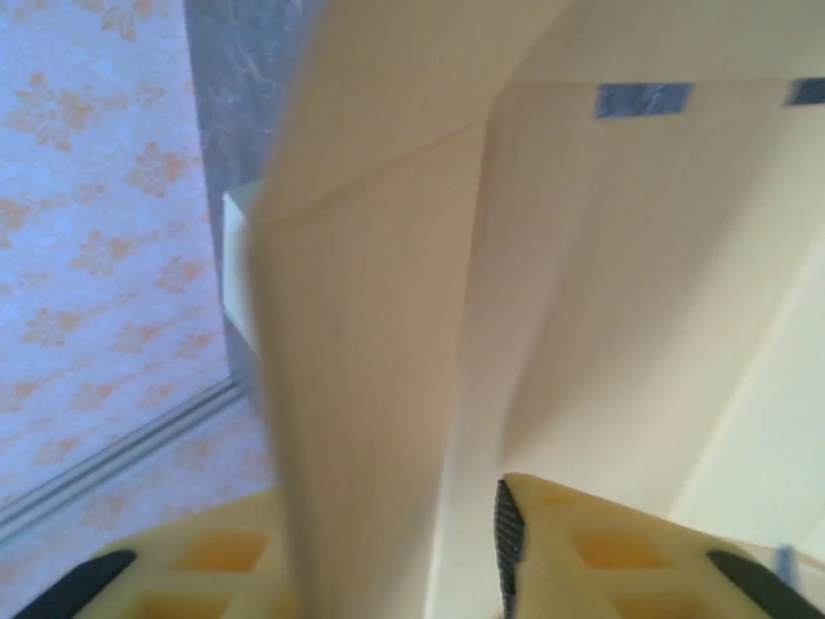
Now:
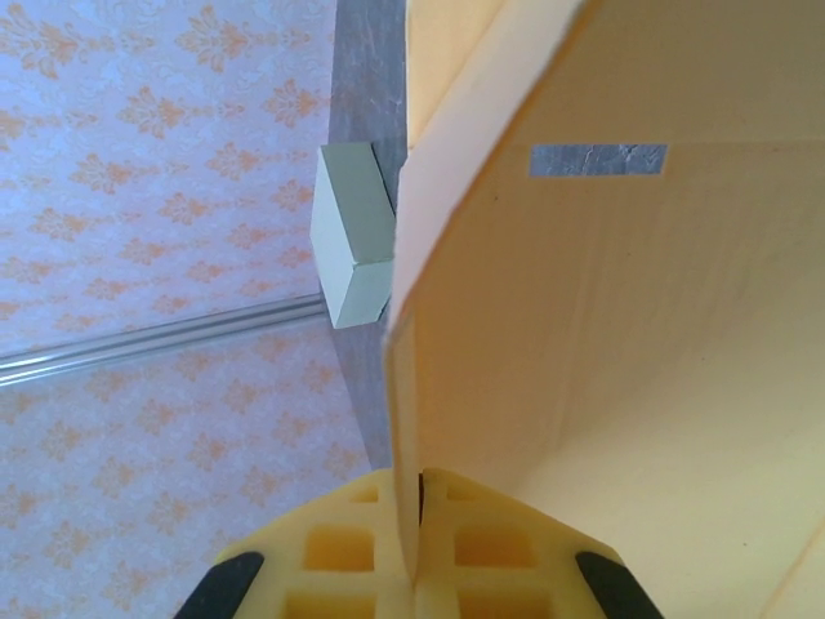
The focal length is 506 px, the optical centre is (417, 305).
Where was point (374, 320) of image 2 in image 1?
hidden
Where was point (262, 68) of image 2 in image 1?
[117, 136]
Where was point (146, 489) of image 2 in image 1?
out of view
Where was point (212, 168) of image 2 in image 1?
[78, 267]
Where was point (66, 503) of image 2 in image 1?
out of view
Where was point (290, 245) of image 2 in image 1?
[186, 333]
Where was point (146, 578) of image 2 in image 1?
out of view
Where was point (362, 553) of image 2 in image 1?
on the gripper
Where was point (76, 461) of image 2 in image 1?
out of view
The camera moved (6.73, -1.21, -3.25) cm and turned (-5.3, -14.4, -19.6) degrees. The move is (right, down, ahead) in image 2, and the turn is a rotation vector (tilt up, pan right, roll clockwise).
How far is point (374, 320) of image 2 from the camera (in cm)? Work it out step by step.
In image 1: hidden, so can't triangulate
Depth by eye ≈ 49.3 cm
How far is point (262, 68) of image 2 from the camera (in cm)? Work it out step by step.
In image 1: (117, 136)
Lens distortion: small
Without the rotation = (117, 136) rotated by (5.3, 14.4, 19.6) degrees = (333, 35)
Disparity in x = 333 − 262 = 71 px
Pixels from centre = 333 − 417 = -84 px
Depth = (focal length × move right − pixels from centre × move ahead) ÷ disparity = (506 × 6.73 − (-84) × (-3.25)) ÷ 71 = (3405.38 − 273) ÷ 71 = 3132.38 ÷ 71 = 44.1 cm
